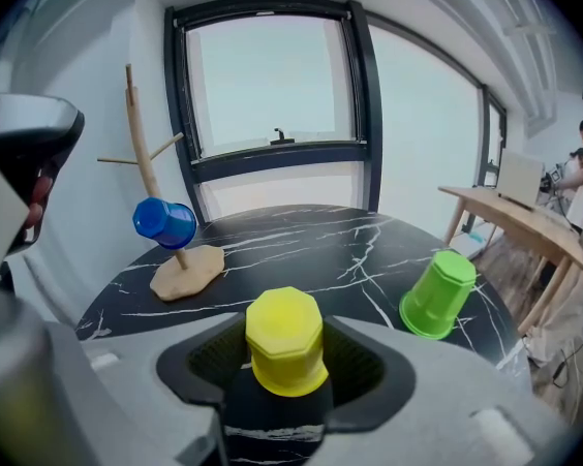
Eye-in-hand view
What distance separates point (152, 231) from the camera in m? Digits only. Answer: 0.140
How much more depth does point (424, 178) have than the yellow cup seen at (284, 341) in m? Digits only. Answer: 0.857
Where along the depth axis is point (411, 163), counting from the camera in m? Digits only. Answer: 0.864
Could you estimate how far point (223, 350) is from the camera in m? Digits only. Answer: 0.063
Could you estimate how far point (299, 365) is from the camera in m? Digits only. Answer: 0.075
What depth would a depth sensor at the camera report for point (347, 181) in m? Digits only. Answer: 0.845
Estimate depth: point (373, 277). Answer in m. Digits only. Answer: 0.214
Estimate how far the yellow cup seen at (284, 341) lies from point (152, 231) in the physical scene. Answer in m. Digits only. Answer: 0.177
